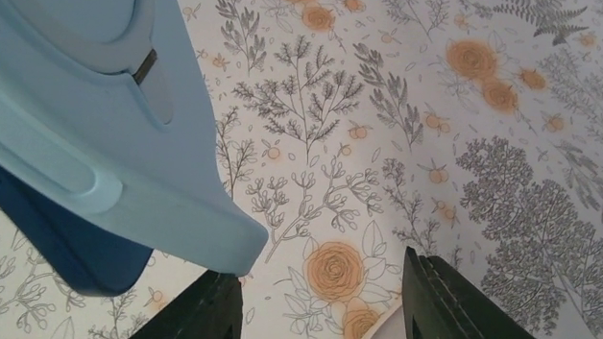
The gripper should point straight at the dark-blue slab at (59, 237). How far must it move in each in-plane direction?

5.2 centimetres left and 2.1 centimetres up, then it's aligned.

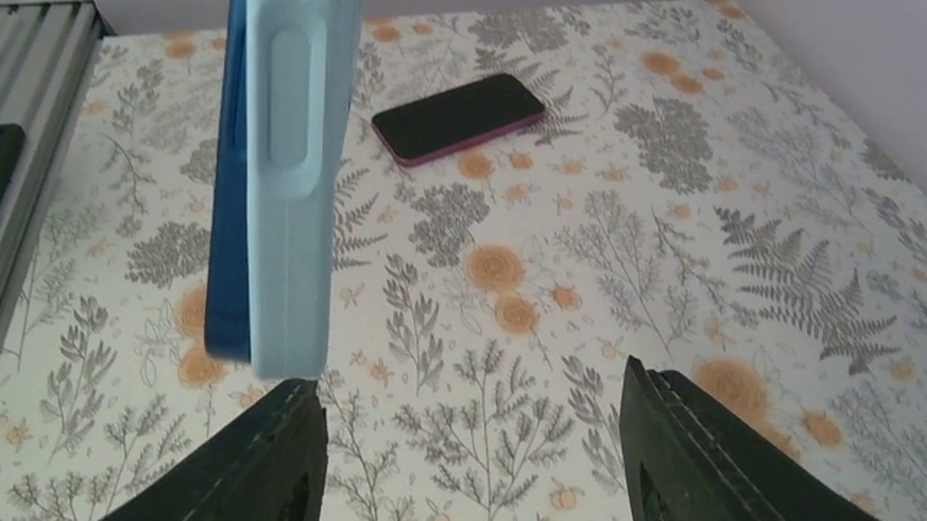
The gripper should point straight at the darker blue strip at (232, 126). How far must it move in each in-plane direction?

3.7 centimetres left and 4.1 centimetres up, then it's aligned.

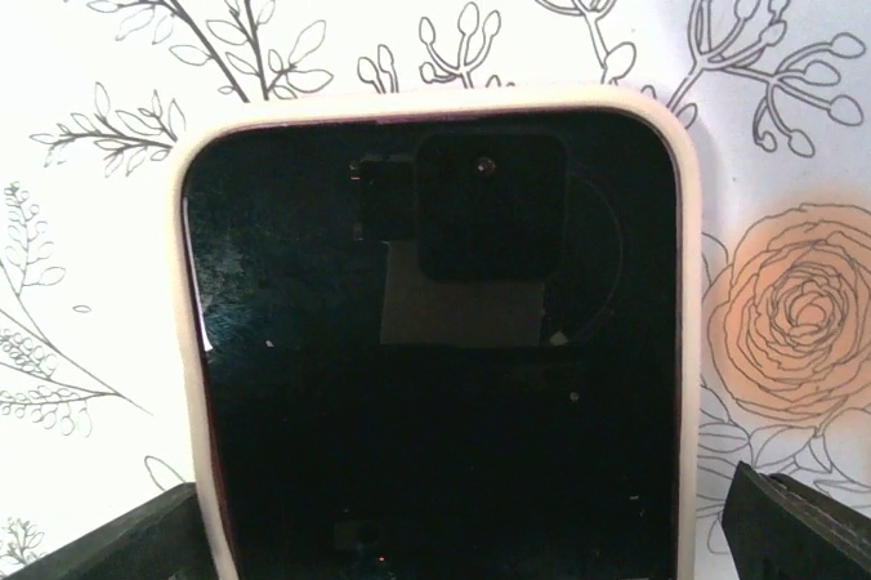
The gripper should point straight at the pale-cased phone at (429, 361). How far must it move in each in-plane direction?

0.9 centimetres left and 2.6 centimetres up, then it's aligned.

